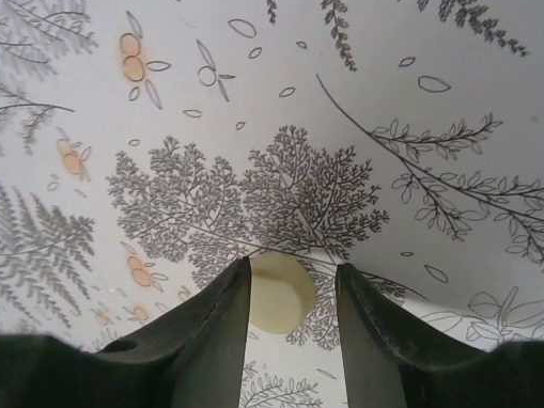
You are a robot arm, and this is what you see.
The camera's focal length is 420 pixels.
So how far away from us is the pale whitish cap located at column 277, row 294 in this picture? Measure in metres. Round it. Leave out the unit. 0.15
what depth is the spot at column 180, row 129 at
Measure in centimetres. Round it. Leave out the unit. 16
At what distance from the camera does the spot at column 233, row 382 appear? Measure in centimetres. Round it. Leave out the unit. 11
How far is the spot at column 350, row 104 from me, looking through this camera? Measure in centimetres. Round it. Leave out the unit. 12
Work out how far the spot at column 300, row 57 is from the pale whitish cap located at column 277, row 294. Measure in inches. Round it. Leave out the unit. 3
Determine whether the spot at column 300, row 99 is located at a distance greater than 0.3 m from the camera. nope
